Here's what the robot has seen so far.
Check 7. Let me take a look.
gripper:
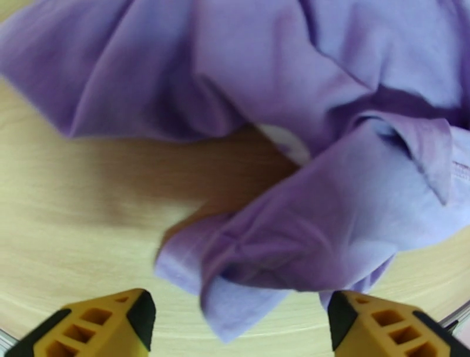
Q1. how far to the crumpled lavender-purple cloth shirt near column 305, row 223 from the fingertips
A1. 43 millimetres.

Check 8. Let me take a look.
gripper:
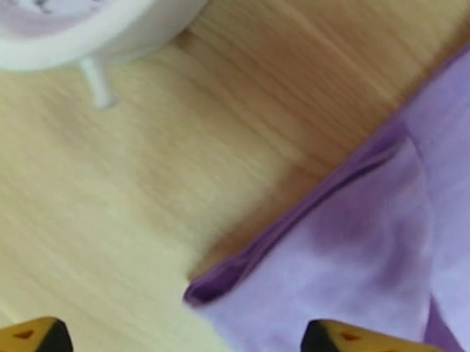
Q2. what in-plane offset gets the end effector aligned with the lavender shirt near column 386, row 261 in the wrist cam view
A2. Right: 69 millimetres; up: 2 millimetres.

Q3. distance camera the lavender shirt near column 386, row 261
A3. 110 millimetres.

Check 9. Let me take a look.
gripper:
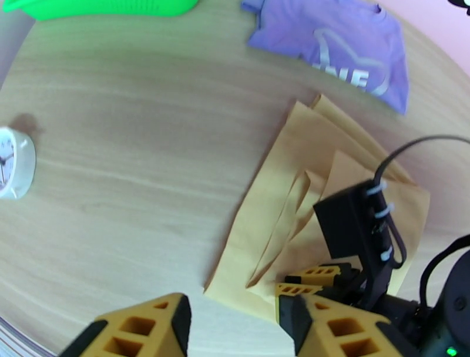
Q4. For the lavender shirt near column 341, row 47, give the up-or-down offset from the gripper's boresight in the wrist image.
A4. Up: 118 millimetres.

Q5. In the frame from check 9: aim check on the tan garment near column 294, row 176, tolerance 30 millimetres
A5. No.

